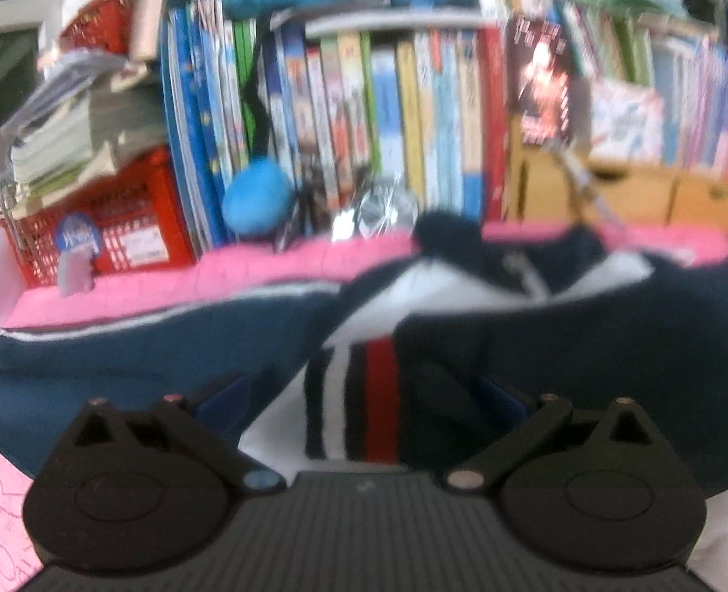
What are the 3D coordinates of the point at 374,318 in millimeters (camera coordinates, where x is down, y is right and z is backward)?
(15, 6, -223)

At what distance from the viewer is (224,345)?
0.216 meters

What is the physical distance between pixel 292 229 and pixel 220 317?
5.75 inches

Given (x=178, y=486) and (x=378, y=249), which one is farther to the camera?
(x=378, y=249)

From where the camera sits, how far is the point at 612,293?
0.212 meters

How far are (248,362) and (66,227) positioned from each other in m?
0.387

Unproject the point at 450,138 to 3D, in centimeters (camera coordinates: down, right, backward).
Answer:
(-17.6, 9.6, -35.5)

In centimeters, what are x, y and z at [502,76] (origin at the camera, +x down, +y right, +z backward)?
(-21.9, 13.9, -28.1)

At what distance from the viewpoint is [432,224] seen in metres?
0.300

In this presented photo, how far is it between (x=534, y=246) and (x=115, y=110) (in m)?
0.443

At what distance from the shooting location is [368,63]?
0.313 meters

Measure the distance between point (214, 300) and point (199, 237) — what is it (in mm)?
127

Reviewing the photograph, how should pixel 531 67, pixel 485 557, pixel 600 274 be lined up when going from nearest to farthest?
pixel 485 557
pixel 600 274
pixel 531 67

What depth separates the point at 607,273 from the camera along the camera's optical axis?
0.238m

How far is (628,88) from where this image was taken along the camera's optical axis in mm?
265

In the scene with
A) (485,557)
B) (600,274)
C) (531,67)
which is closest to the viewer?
(485,557)

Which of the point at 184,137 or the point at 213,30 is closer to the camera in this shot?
the point at 213,30

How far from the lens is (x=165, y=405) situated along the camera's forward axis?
0.273 feet

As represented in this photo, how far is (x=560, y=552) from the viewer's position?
0.121ft

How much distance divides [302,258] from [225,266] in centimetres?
8.6

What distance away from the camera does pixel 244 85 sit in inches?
11.54

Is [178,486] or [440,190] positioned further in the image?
[440,190]

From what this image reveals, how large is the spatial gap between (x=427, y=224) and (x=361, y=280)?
8.9 centimetres
